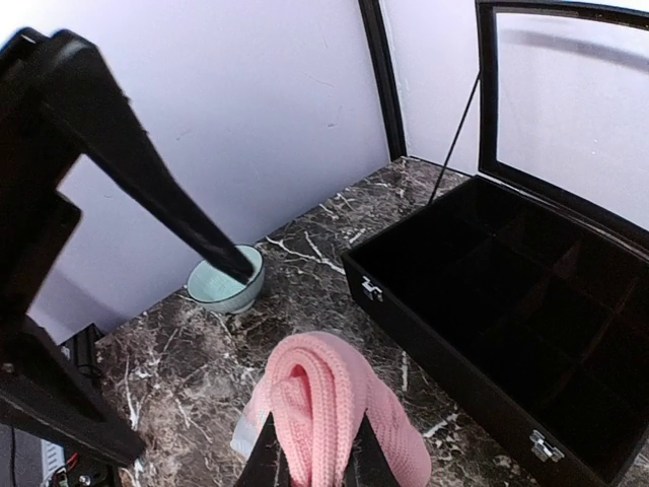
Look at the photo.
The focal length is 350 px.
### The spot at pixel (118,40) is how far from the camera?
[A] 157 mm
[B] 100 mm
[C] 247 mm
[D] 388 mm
[D] 388 mm

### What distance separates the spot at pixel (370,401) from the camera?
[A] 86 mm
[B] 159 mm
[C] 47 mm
[A] 86 mm

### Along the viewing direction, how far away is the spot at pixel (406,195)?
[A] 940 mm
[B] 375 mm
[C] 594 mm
[C] 594 mm

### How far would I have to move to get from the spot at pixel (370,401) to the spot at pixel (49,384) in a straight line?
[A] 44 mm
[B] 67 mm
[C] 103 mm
[C] 103 mm

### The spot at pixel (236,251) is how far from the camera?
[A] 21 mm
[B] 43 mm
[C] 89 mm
[C] 89 mm

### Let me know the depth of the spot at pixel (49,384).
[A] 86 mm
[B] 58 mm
[A] 86 mm

